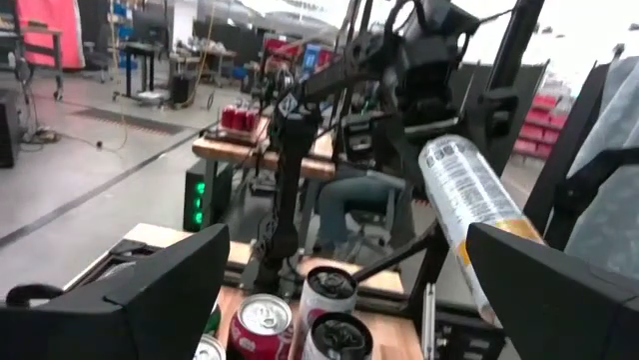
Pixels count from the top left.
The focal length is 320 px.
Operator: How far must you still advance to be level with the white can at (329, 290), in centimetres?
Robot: Along the tool axis, the white can at (329, 290) sits beyond the tool tip by 17.8 cm.
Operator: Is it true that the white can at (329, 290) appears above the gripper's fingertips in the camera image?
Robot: No.
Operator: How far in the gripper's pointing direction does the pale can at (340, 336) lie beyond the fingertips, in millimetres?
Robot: Along the tool axis, the pale can at (340, 336) sits beyond the tool tip by 120 mm.
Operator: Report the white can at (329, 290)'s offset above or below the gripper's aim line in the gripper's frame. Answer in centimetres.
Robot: In the end effector's frame, the vertical correction needed to align with the white can at (329, 290) is 16.2 cm down.
